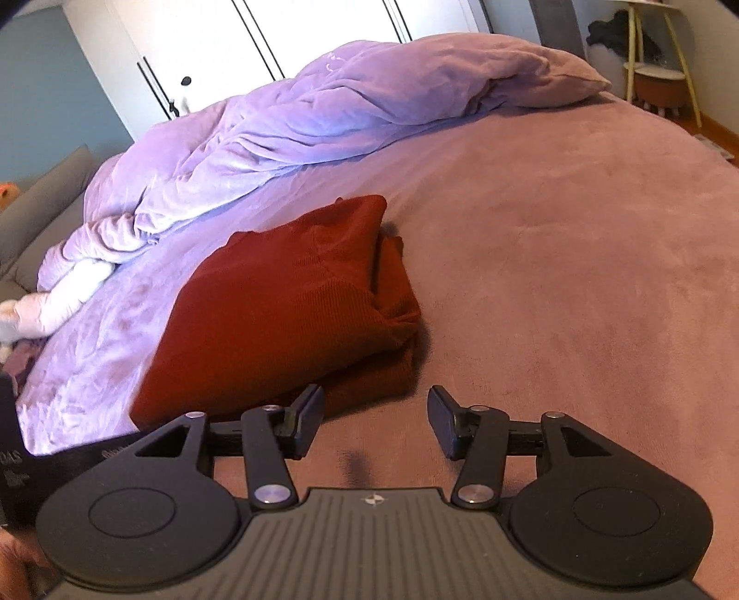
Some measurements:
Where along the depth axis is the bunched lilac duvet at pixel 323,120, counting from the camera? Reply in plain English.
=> From where the picture was taken, the bunched lilac duvet at pixel 323,120 is about 53.7 cm away.
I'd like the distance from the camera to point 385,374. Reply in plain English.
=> The camera sees point 385,374 at a depth of 19.2 cm.
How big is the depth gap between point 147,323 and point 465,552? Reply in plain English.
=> The front-to-back separation from point 465,552 back to point 147,323 is 40.6 cm.
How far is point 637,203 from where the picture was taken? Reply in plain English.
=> Seen from the camera, point 637,203 lies at a depth of 22.9 cm.
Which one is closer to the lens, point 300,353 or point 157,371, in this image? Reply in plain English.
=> From the camera's viewpoint, the closer of point 300,353 and point 157,371 is point 300,353.
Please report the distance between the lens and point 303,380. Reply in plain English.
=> Along the camera's viewing axis, point 303,380 is 19.3 cm out.
